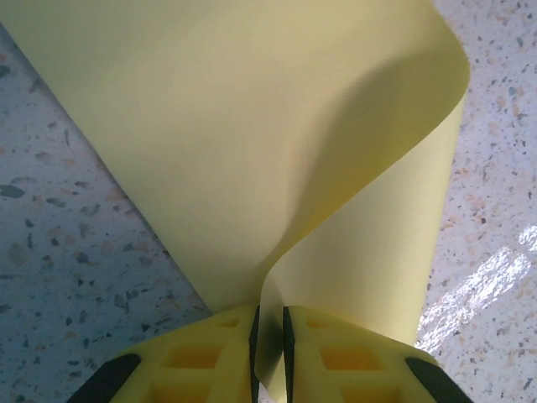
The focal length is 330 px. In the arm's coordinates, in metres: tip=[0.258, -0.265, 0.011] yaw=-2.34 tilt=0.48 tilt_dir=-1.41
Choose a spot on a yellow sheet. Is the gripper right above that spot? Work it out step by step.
Yellow sheet: at (277, 133)
Spot straight below the gripper: (272, 321)
Offset right in the picture ≈ 0.001 m
Offset up in the picture ≈ 0.052 m
Picture right, in the arm's axes = (cos(yaw), sin(yaw)) = (cos(-2.34), sin(-2.34)) = (-0.696, -0.718)
Picture up, in the arm's axes = (-sin(yaw), cos(yaw)) = (0.718, -0.696)
Move = offset right × picture right + offset up × picture up = 0.001 × (-0.696, -0.718) + 0.052 × (0.718, -0.696) = (0.037, -0.037) m
Goal = tip + move = (0.258, -0.265) + (0.037, -0.037) = (0.295, -0.302) m
Length of the move = √(0.037² + (-0.037)²) = 0.052 m
Lined up (within 0.02 m)? 0.052 ≥ 0.02, so no
